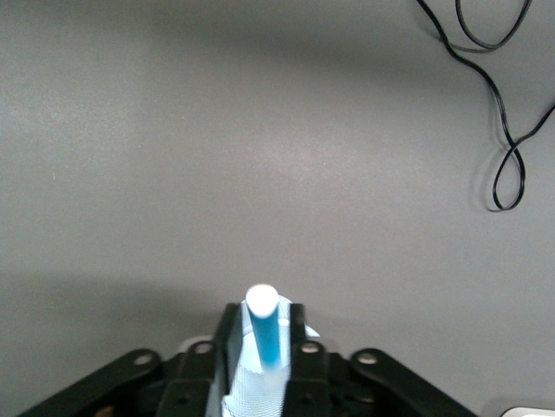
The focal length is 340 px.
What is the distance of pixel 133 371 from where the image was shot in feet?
0.35

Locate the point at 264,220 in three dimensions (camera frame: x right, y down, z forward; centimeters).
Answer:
(-1.5, 1.0, 33.9)

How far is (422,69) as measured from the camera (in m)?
0.36

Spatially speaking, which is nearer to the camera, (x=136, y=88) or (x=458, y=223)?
(x=136, y=88)

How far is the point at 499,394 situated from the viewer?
1.220 feet

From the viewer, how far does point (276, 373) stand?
0.799 feet

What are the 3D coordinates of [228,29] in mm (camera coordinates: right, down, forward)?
(-52, -182, 337)

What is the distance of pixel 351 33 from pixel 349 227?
0.674ft

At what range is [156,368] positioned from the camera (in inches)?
4.50

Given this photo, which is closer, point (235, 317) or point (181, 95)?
point (235, 317)

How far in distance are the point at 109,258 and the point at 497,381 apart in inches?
17.10

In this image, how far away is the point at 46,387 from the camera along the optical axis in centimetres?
31.0

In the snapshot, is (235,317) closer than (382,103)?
Yes

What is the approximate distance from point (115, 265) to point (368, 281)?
0.25 metres

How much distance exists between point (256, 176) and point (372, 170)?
0.404 ft

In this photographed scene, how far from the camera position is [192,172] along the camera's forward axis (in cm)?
33.0

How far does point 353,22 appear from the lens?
0.35 metres

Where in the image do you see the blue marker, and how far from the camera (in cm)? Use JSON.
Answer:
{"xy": [267, 334], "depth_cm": 15.0}
